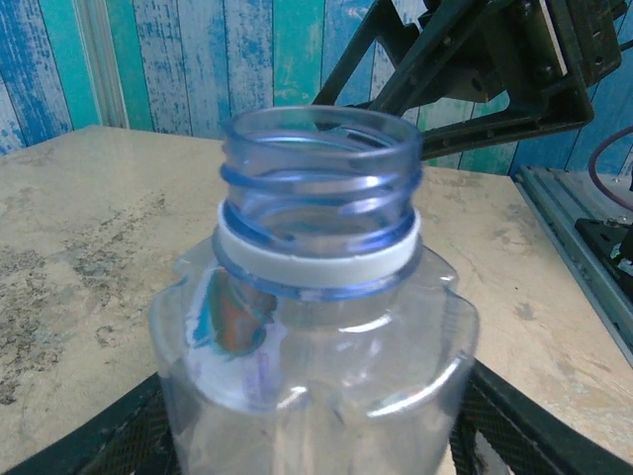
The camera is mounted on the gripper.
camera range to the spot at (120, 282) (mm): 308
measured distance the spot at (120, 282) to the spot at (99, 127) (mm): 487
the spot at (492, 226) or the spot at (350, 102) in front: spot at (492, 226)
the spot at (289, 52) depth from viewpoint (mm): 616
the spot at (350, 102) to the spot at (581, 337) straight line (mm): 479
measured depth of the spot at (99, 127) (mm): 673
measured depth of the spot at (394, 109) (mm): 135
